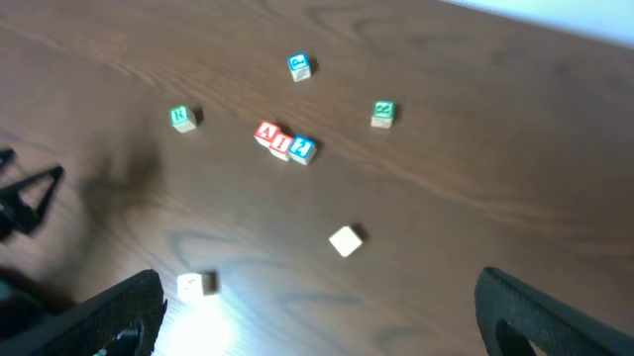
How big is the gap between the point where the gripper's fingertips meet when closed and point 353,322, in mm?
373

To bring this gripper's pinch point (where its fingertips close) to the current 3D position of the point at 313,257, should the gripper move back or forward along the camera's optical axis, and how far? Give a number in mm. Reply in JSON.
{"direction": "forward", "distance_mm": 365}

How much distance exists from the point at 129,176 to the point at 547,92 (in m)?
0.686

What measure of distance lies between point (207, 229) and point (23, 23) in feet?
2.131

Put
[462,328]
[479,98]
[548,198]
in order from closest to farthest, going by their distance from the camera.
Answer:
[462,328], [548,198], [479,98]

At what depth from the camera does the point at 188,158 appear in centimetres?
53.5

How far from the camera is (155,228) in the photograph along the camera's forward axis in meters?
0.504

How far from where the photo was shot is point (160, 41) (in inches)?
24.49

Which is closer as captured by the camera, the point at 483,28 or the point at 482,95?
the point at 482,95

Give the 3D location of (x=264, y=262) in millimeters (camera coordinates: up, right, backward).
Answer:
(-125, -72, -467)

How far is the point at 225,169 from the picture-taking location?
0.520 metres

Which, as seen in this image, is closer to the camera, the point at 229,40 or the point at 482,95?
the point at 482,95

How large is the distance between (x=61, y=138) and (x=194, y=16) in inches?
13.34

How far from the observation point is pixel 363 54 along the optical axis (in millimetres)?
555

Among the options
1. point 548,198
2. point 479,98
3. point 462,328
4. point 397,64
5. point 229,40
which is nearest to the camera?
point 462,328

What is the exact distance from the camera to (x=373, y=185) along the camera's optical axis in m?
0.481

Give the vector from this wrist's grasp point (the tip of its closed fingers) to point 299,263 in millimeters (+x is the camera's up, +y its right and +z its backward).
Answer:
(-90, -20, -365)

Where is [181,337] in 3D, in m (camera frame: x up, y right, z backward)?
(-0.227, -0.186, -0.449)

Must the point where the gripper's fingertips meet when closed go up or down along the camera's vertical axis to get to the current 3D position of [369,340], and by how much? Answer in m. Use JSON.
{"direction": "down", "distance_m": 0.180}

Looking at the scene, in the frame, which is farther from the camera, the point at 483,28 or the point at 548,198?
the point at 483,28

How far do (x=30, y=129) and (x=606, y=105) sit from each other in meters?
0.976

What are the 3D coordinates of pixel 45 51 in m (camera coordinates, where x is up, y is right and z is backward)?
(0.256, -0.552, -0.654)

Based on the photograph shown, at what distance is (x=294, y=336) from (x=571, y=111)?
52.0cm

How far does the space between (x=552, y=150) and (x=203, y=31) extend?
629mm

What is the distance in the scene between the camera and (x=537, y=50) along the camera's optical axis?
1.692 feet

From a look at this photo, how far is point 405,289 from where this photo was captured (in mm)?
431

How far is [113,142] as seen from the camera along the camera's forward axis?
22.19 inches
